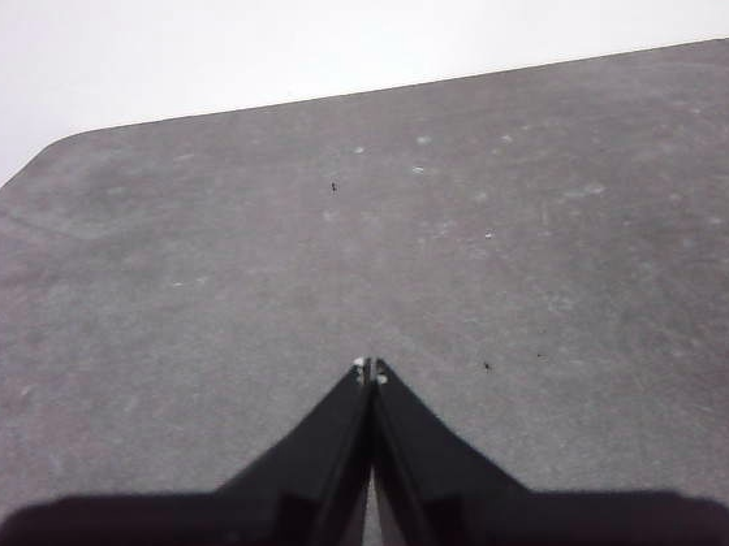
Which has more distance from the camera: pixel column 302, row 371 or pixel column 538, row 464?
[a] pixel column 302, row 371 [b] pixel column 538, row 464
a
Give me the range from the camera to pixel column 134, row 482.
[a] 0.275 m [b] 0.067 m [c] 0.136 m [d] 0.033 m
a
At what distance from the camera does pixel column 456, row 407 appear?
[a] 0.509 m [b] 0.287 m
b
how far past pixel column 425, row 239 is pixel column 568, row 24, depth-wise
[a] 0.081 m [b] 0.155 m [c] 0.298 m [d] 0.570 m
c
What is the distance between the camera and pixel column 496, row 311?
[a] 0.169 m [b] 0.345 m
b
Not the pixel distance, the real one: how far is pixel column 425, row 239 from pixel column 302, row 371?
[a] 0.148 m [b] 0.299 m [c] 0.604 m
a
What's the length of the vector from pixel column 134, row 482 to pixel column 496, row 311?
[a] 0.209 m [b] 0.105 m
a
